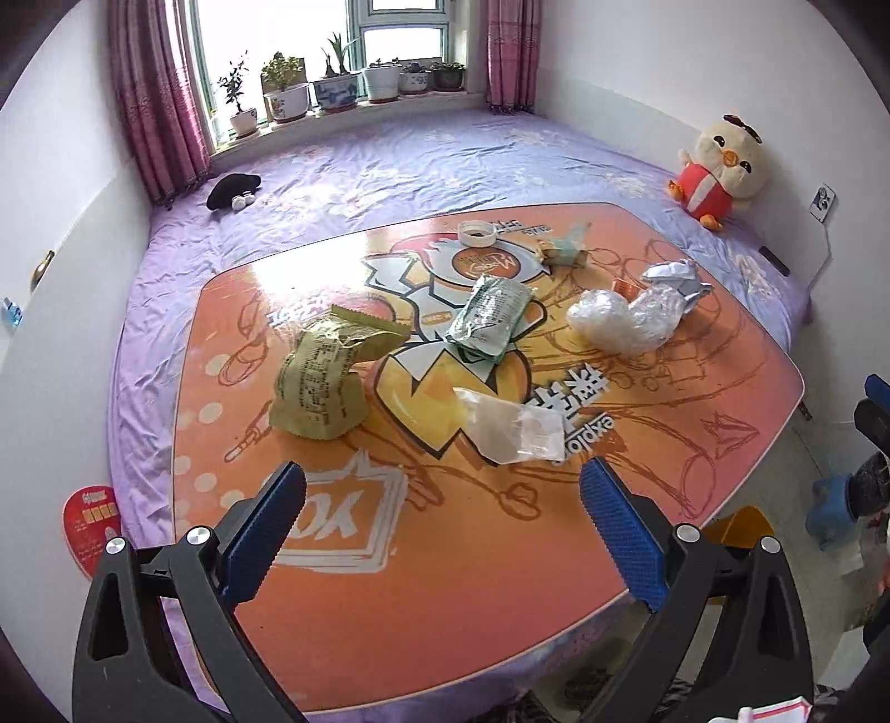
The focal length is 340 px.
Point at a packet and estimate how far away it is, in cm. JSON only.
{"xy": [320, 397], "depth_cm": 16.4}
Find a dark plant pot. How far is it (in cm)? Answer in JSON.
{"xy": [443, 79], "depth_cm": 138.5}
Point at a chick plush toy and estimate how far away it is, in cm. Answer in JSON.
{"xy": [709, 194], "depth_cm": 83.2}
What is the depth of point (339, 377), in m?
0.161
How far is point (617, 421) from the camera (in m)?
0.196
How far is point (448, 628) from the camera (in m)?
0.124
